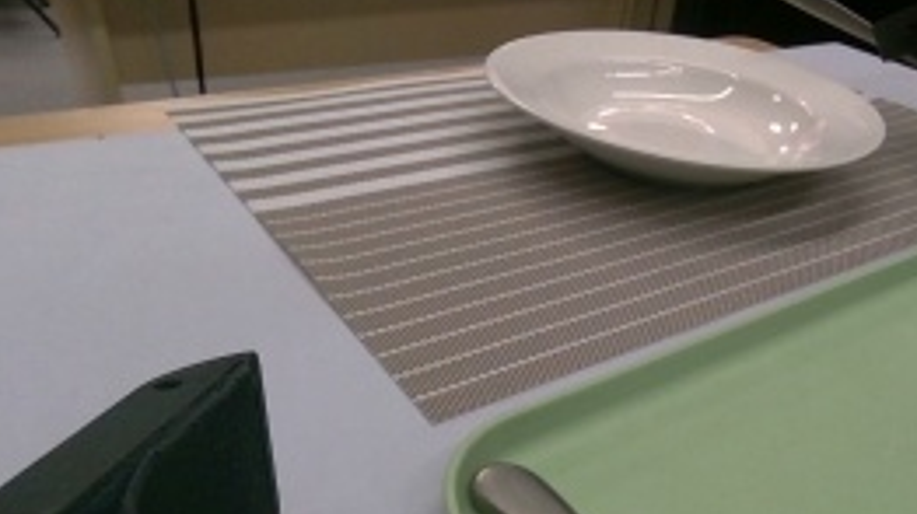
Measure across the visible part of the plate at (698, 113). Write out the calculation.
True size ≈ 19.9 cm
Opposite edges: (491, 82), (883, 138)
Size in the image = √((883 − 491)² + (138 − 82)²) = 396 px
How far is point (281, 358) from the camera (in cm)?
24.7
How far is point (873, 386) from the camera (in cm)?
26.5
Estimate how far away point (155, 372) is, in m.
0.236
